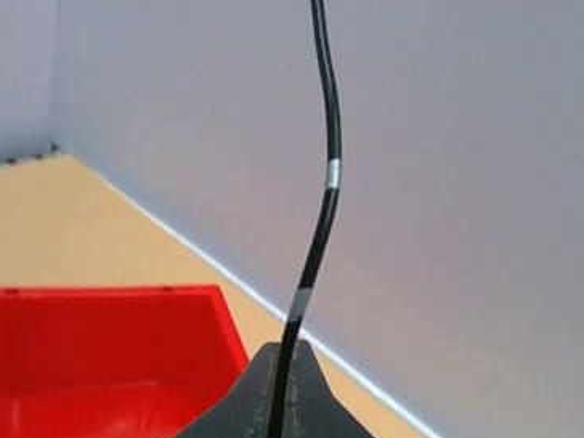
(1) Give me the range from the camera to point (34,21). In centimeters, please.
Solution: 62.2 centimeters
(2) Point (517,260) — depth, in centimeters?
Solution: 38.6 centimeters
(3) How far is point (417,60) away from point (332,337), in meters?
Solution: 0.221 meters
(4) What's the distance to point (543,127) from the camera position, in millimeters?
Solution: 358 millimeters
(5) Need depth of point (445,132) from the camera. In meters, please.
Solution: 0.398 meters
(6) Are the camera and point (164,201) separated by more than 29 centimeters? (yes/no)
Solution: Yes
